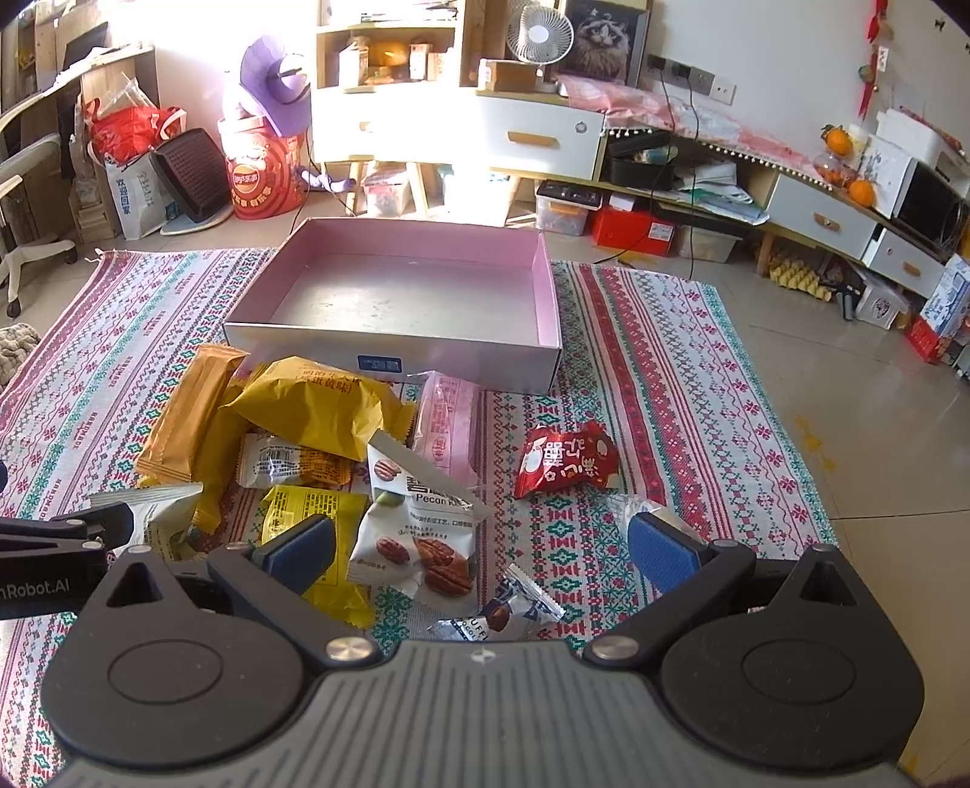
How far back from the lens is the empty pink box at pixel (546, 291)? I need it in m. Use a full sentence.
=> The empty pink box at pixel (546, 291) lies at roughly 0.369 m from the camera.
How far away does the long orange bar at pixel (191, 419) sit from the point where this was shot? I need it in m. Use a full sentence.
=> The long orange bar at pixel (191, 419) sits 0.230 m from the camera.
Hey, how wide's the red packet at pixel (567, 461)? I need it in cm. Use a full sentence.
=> The red packet at pixel (567, 461) has a width of 3.4 cm.
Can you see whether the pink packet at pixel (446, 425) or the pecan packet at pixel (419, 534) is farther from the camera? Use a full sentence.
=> Between the pink packet at pixel (446, 425) and the pecan packet at pixel (419, 534), the object deeper in the scene is the pink packet.
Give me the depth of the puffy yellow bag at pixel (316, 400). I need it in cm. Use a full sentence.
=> The distance between the lens and the puffy yellow bag at pixel (316, 400) is 24.4 cm.
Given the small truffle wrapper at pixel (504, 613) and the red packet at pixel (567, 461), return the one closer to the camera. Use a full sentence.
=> In the comparison between the small truffle wrapper at pixel (504, 613) and the red packet at pixel (567, 461), the closer to the camera is the small truffle wrapper.
